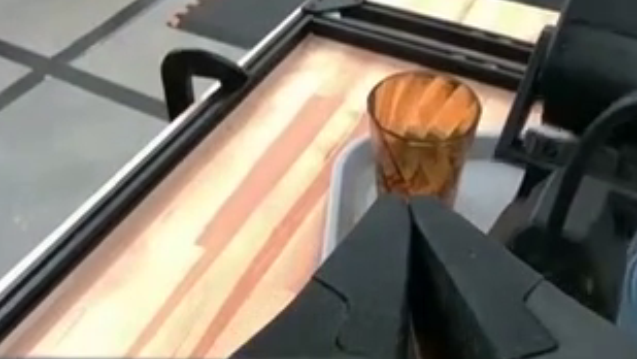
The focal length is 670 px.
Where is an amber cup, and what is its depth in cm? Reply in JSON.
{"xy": [425, 108], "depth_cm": 54.5}
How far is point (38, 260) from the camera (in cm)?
53.8
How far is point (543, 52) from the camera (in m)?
0.32
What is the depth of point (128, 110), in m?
2.08
